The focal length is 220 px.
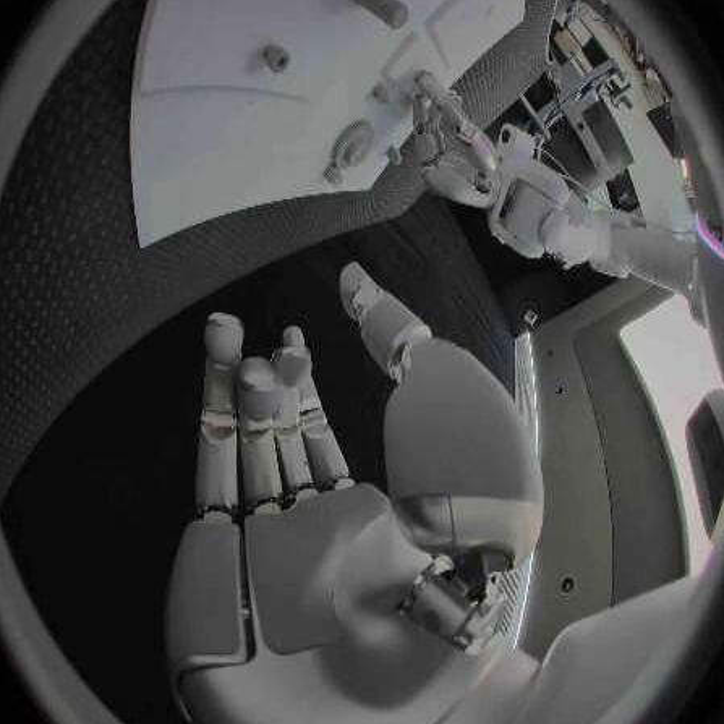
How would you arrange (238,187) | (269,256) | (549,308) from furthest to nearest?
(549,308)
(269,256)
(238,187)

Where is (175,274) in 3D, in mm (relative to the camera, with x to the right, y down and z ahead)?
(-200, -76, 174)

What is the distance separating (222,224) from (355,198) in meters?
0.281

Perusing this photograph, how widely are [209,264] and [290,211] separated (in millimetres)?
126

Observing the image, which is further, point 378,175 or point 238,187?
point 378,175

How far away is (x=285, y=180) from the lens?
206mm

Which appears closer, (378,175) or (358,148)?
(358,148)

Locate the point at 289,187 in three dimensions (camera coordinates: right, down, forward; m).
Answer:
(-0.086, -0.168, 0.219)

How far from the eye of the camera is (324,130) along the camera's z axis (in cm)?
17.9

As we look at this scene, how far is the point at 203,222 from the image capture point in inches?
6.36

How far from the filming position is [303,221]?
0.315 meters

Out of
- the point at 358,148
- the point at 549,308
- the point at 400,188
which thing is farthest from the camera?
the point at 549,308

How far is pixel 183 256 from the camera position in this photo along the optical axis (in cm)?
16.9

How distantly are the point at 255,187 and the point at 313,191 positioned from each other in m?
0.108

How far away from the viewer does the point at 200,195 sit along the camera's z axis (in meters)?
0.131

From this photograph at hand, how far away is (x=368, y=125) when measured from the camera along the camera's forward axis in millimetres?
206

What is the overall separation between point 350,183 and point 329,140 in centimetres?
12.9

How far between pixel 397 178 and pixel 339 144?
298 millimetres

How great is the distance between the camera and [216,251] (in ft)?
0.683

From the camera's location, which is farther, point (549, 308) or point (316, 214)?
point (549, 308)

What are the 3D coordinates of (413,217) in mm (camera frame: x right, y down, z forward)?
(483, -1063, 1805)

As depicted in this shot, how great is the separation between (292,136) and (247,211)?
8.5 centimetres

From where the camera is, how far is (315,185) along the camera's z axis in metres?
0.255
